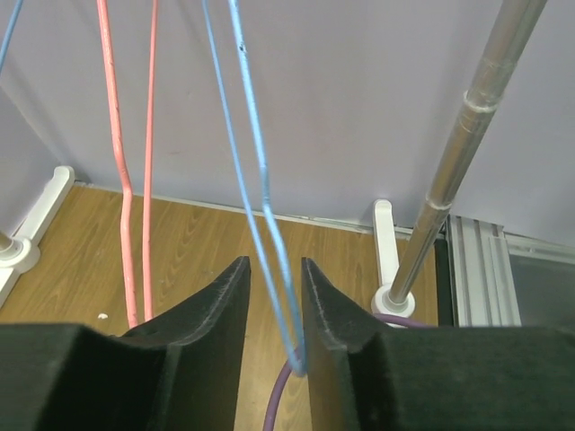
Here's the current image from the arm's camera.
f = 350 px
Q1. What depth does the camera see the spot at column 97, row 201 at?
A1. Its depth is about 63.5 centimetres.

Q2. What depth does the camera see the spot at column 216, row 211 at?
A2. Its depth is about 62.4 centimetres.

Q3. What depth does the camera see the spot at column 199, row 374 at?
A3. Its depth is about 6.4 centimetres.

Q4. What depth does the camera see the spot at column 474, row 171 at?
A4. Its depth is about 52.2 centimetres.

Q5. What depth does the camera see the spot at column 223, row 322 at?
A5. Its depth is about 8.6 centimetres.

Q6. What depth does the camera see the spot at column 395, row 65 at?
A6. Its depth is about 41.4 centimetres.

